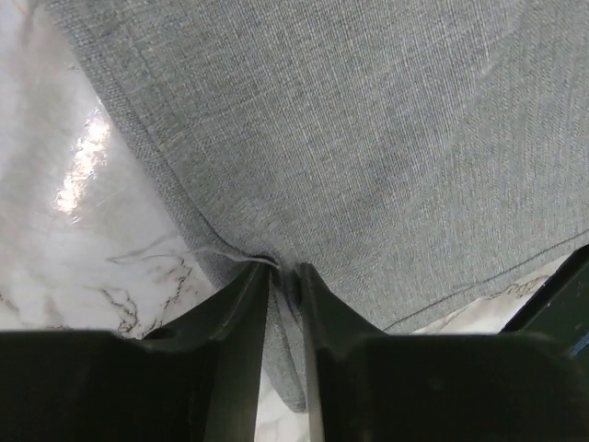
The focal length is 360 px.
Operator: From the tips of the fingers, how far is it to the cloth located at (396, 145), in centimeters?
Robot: Approximately 6.8 centimeters.
